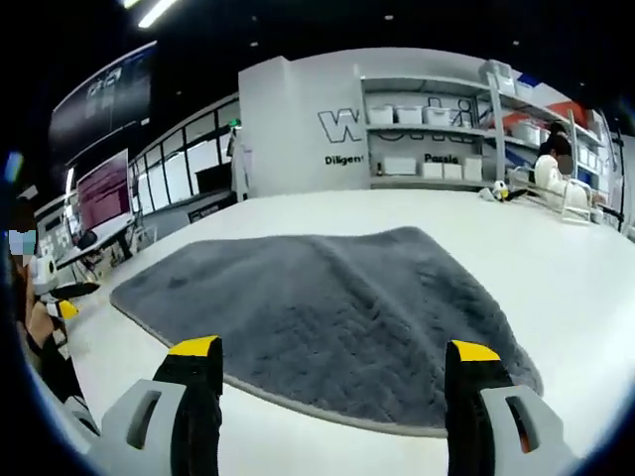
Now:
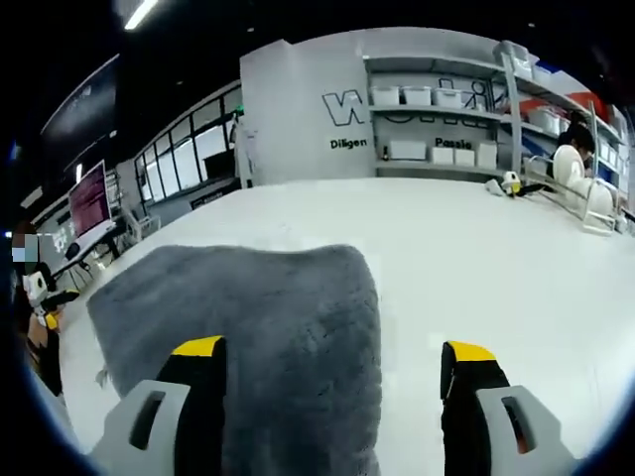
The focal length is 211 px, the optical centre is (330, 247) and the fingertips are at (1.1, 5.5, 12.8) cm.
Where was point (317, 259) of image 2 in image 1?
[396, 238]
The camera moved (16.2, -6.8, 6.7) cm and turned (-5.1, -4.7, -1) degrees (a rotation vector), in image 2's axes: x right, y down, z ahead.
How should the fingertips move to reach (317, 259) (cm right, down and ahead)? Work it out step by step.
Match in image 1: (396, 238)
Lens distortion: small
With the camera's turn undone = (396, 238) rotated by (5.1, 4.7, 1) degrees = (416, 220)
Shift in x = 416 - 317 = 99 px
Pixels from centre = 416 - 330 = 86 px
Depth = (focal length * move right - pixels from centre * move ahead) / shift = (211 * 16.2 - 86 * 6.7) / 99 = (3418.2 - 576.2) / 99 = 2842 / 99 = 28.7 cm
Right of the camera = (x - centre x) * depth / focal length = (317 - 330) * 28.7 / 211 = -1.8 cm
Down from the camera = (y - centre y) * depth / focal length = (259 - 247) * 28.7 / 211 = 1.6 cm
From the fingertips = (right, down, depth) - fingertips = (-1.8, 1.6, 28.7) - (1.1, 5.5, 12.8) = (-2.9, -3.9, 15.9) cm
Between the fingers? no
